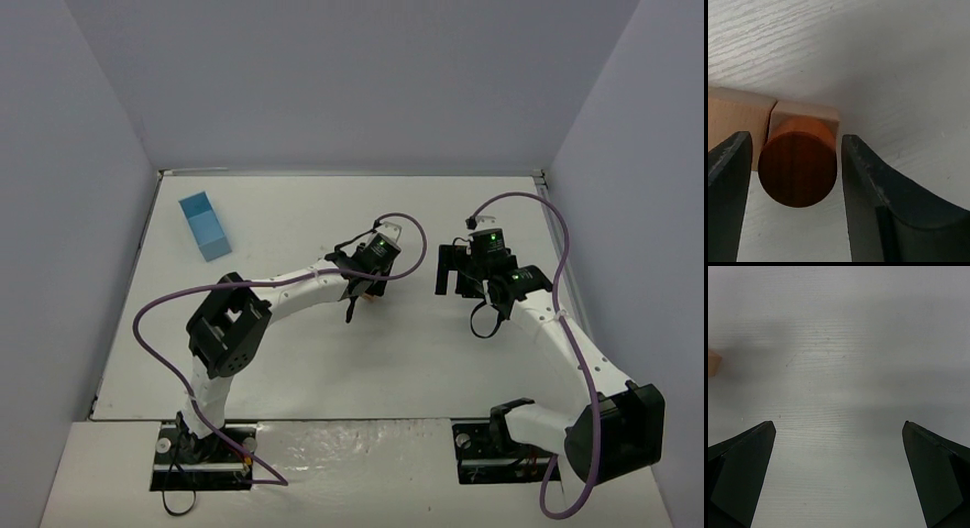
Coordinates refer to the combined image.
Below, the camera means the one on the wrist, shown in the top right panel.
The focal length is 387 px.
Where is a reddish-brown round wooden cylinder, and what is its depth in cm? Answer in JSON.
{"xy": [798, 168], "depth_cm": 13.9}
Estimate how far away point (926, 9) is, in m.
0.18
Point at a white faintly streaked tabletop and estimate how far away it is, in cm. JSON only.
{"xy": [913, 3], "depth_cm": 18.5}
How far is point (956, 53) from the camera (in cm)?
18.8
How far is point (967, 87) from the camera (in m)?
0.19
